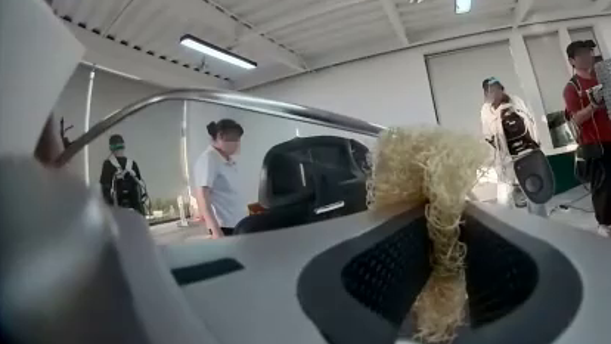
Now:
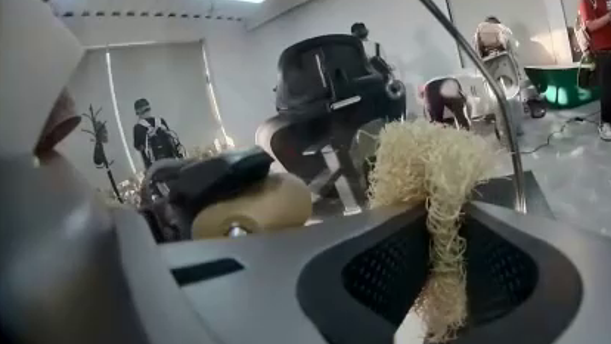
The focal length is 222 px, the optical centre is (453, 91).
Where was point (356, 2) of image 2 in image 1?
[345, 80]
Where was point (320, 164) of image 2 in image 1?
hidden
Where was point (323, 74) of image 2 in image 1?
[311, 176]
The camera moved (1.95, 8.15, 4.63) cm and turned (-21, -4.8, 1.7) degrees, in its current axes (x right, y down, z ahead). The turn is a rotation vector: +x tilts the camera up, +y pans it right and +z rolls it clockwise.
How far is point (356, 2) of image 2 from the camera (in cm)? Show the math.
Match in image 1: (345, 80)
Lens distortion: too large to triangulate
Depth ~ 331.4 cm
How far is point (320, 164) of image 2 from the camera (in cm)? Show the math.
Match in image 1: hidden, so can't triangulate
Depth ~ 56.6 cm
